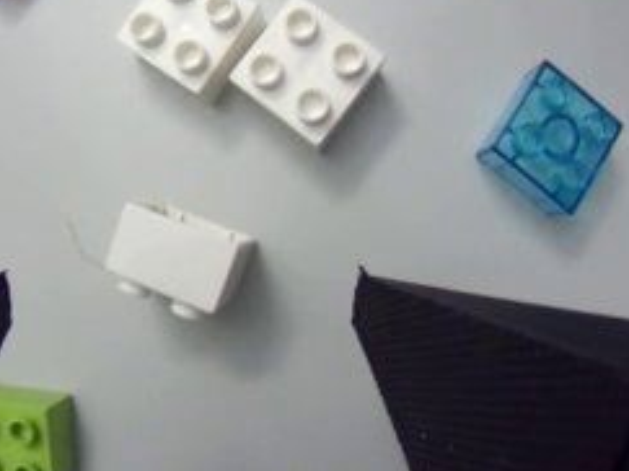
Guess how far the single white brick at [182, 257] is from the lens. Measure in cm. -> about 14.5 centimeters
Guess how far the point at [508, 371] is from the lens. Measure in cm. -> about 7.3 centimeters
Guess how far the point at [319, 19] is from the lens. Measure in cm. -> about 15.3 centimeters
Guess how far the point at [562, 3] is from the lens. Measure in cm. -> about 16.9 centimeters
